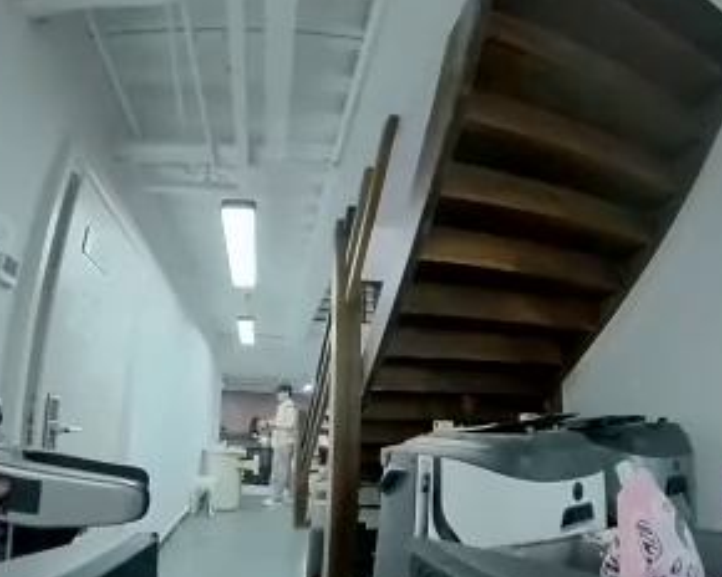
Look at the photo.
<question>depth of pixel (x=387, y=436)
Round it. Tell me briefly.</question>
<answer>Its depth is about 2.2 meters.</answer>
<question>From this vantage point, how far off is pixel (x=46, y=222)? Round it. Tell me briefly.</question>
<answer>1.0 meters.</answer>
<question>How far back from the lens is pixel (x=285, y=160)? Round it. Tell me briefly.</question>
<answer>I'd estimate 1.8 meters.</answer>
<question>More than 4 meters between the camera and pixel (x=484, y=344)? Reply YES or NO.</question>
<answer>NO</answer>
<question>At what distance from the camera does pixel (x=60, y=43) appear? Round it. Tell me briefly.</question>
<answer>1.0 meters, roughly.</answer>
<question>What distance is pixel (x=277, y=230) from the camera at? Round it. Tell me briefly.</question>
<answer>It's about 2.8 meters away.</answer>
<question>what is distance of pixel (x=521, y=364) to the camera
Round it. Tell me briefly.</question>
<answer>The depth is 2.1 meters.</answer>
